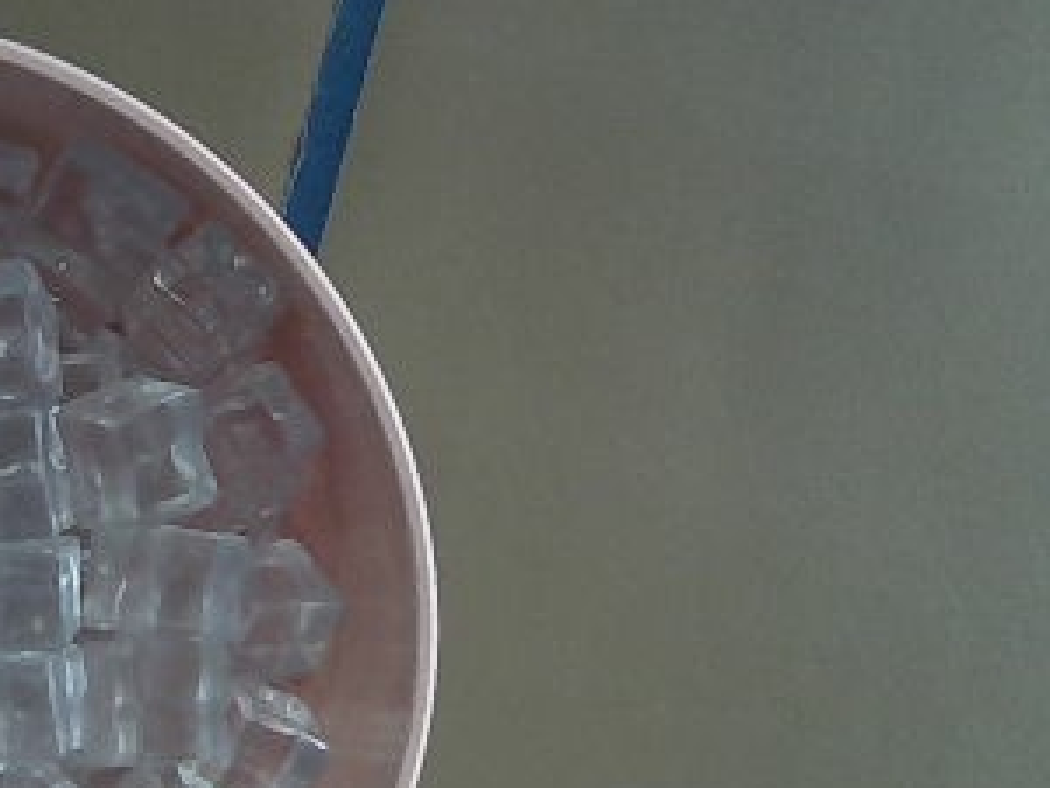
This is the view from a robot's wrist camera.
Is the ice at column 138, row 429 narrower than a width of 1 cm?
(a) Yes
(b) No
b
Must the ice go left or right to be in the horizontal centre of the picture?
(a) left
(b) right
b
